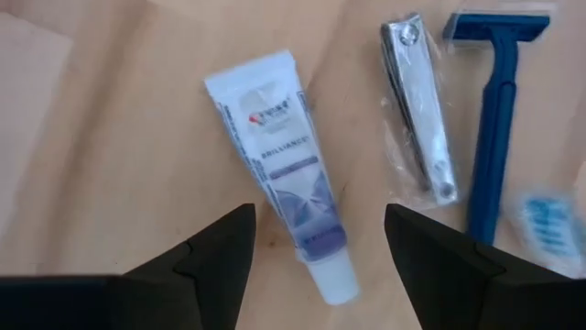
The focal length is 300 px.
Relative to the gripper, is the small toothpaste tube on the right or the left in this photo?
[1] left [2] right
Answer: [1] left
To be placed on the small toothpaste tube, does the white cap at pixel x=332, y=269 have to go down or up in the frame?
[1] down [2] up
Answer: [2] up
